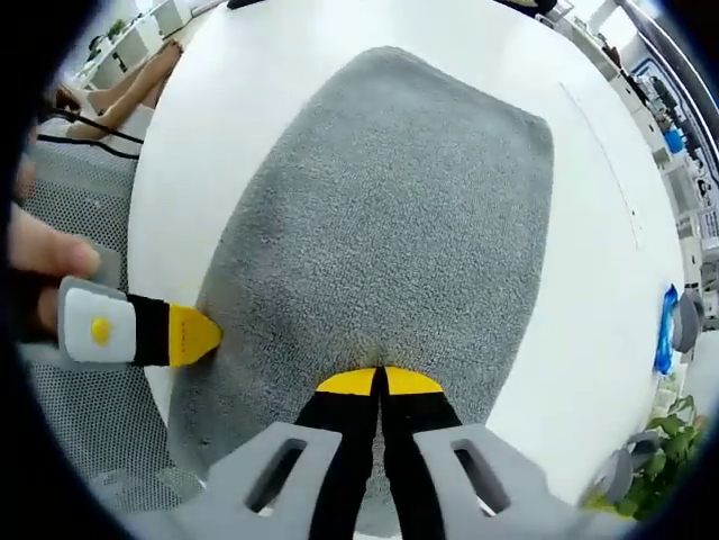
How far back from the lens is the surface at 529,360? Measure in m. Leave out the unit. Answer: 0.127
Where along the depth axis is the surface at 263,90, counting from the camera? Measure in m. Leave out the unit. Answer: 0.143
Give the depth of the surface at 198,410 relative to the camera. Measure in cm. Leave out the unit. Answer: 9.7
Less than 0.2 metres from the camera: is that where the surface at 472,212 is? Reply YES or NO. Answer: YES
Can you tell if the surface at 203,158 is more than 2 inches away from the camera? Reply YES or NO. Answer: YES
